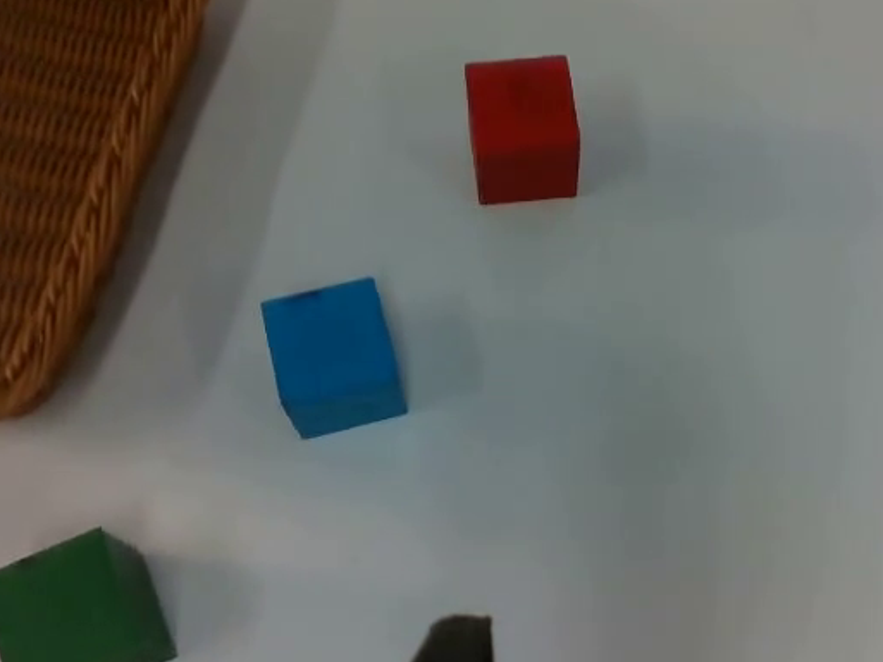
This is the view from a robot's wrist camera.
Jaw opening for the blue cube near (x=329, y=341)?
(A) 2.0 inches
(B) 5.4 inches
(C) 3.3 inches
A
Tell me which of the wicker basket near (x=92, y=38) and the green cube near (x=78, y=616) sits nearer to the lens.
(A) the green cube
(B) the wicker basket
A
Any idea how wide the red cube near (x=525, y=133) is?
(A) 0.9 inches
(B) 1.9 inches
B
